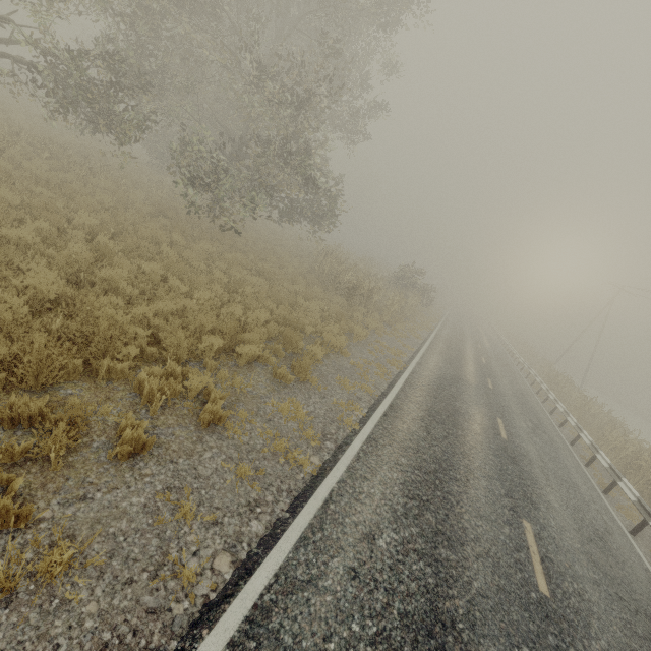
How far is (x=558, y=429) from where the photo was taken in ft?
51.7

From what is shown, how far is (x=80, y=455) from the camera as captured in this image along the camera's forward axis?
12.4ft

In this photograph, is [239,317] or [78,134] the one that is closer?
[239,317]

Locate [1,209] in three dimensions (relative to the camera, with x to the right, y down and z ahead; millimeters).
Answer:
(-7616, -2738, 7652)

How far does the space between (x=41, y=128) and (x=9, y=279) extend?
17792 millimetres

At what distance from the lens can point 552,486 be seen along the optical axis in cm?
902

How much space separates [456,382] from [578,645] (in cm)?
948

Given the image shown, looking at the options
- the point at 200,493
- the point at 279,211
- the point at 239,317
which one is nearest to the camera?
the point at 200,493

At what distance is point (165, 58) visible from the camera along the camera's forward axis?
14.7 m

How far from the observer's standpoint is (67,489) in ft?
11.2

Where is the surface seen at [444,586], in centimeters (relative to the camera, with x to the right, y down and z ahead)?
(158, 348, 434)

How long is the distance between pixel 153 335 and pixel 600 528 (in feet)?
38.9

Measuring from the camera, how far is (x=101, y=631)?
8.68 ft

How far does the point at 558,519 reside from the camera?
7.54m

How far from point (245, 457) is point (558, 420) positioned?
19555 millimetres

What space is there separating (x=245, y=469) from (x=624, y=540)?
33.9 feet

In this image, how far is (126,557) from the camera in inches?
124

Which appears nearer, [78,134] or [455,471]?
[455,471]

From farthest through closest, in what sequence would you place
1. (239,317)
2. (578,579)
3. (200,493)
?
(239,317) > (578,579) > (200,493)

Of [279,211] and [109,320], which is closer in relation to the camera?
[109,320]

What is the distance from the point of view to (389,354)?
13.4 metres

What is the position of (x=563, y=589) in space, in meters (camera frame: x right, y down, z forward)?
(3.97, 4.41, 5.44)
